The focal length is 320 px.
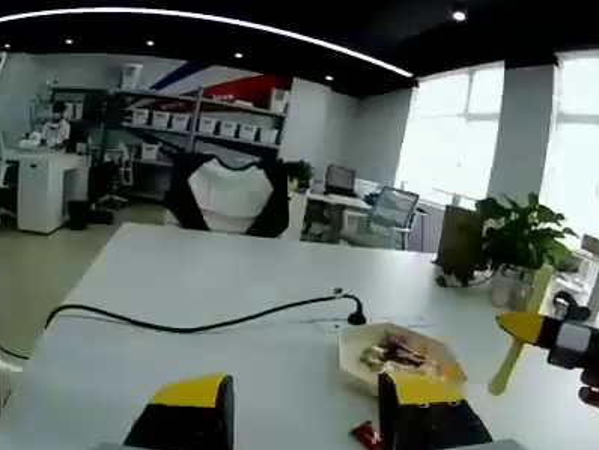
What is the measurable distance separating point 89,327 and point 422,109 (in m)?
4.31

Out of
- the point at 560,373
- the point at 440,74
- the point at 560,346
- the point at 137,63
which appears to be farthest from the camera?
the point at 137,63

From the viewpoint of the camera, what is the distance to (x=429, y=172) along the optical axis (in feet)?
11.80

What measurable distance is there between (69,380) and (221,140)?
4.72 m

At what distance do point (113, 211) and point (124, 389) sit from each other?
4109mm

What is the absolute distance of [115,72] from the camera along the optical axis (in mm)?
4054

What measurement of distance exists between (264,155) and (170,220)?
3952mm

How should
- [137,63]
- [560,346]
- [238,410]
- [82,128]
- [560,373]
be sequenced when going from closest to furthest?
1. [560,346]
2. [238,410]
3. [560,373]
4. [82,128]
5. [137,63]

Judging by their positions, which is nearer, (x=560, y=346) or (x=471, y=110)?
(x=560, y=346)

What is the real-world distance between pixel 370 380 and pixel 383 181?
4.35m

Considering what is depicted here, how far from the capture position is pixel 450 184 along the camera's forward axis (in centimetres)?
322.7

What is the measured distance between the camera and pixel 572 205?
5.887 feet

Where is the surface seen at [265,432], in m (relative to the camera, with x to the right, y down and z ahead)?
(-0.037, 0.217, 0.279)

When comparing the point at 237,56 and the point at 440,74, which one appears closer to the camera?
the point at 440,74

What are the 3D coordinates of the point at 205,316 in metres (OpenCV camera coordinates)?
(-0.157, 0.152, 0.496)

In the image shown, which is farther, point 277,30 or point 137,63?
point 137,63

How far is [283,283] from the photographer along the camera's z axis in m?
0.71

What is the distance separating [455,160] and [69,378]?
3.67 metres

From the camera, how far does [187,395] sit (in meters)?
0.09

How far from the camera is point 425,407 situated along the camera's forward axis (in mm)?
75

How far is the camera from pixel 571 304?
69.6 centimetres

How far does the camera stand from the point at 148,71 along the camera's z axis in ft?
14.13

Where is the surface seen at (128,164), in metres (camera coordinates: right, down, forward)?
(-2.517, -0.900, 4.129)
